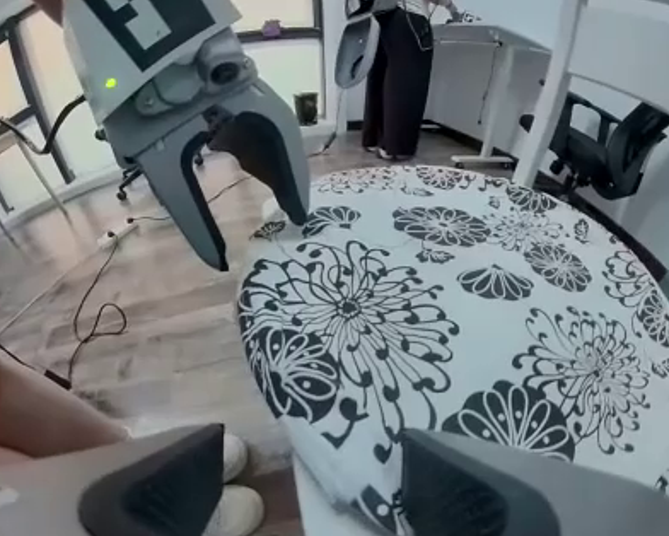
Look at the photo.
Query: I want to know how far point 299,149 is from point 442,386. In mm, please.
Result: 192 mm.
Query: What's the range from the camera to point 366,186? In mm, please.
Result: 304 mm.
Query: Depth of point 256,429 minus depth of point 442,386? In mm, please.
Result: 349 mm.
Query: How much further from the lens than point 442,354 is point 299,149? In mm, please.
Result: 48 mm.
Query: distance camera point 432,531
In mm, please.
Result: 53 mm.
Query: What's the distance to point 103,118 from the camera position? In mm, please.
Result: 108 mm.
